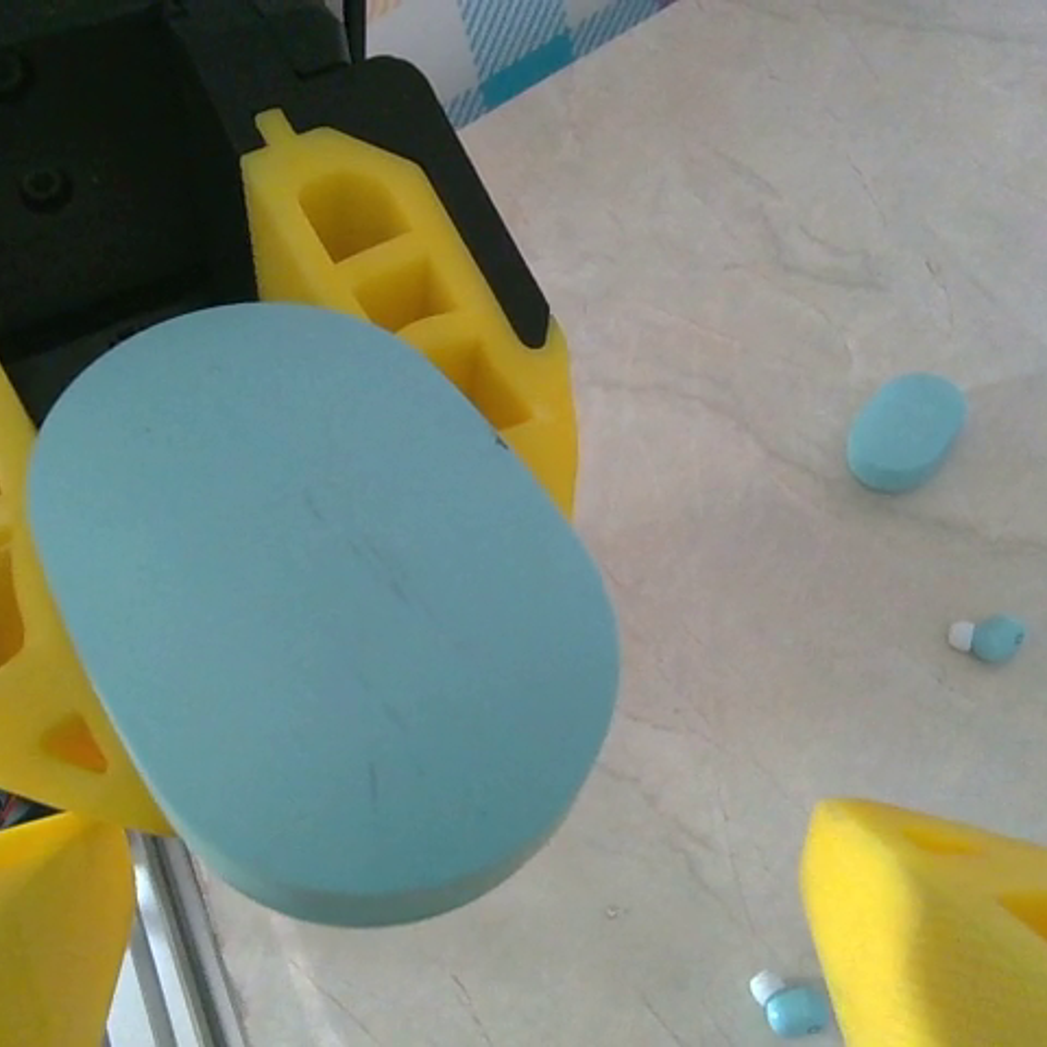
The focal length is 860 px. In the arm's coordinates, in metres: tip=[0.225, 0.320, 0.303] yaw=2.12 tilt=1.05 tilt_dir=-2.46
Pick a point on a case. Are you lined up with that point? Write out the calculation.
Case: at (319, 611)
Where the gripper would land, going straight down: (466, 849)
Error right in the picture ≈ -0.002 m
Error up in the picture ≈ 0.010 m
Picture right, in the arm's axes = (cos(yaw), sin(yaw)) = (cos(2.12), sin(2.12)) = (-0.522, 0.853)
Picture up, in the arm's axes = (-sin(yaw), cos(yaw)) = (-0.853, -0.522)
Move = error right × picture right + error up × picture up = -0.002 × (-0.522, 0.853) + 0.010 × (-0.853, -0.522) = (-0.007, -0.007) m
New position = tip + move = (0.225, 0.320) + (-0.007, -0.007) = (0.218, 0.313) m
Distance to move = √((-0.007)² + (-0.007)²) = 0.010 m
Lined up (within 0.02 m)? 0.010 < 0.02, so yes
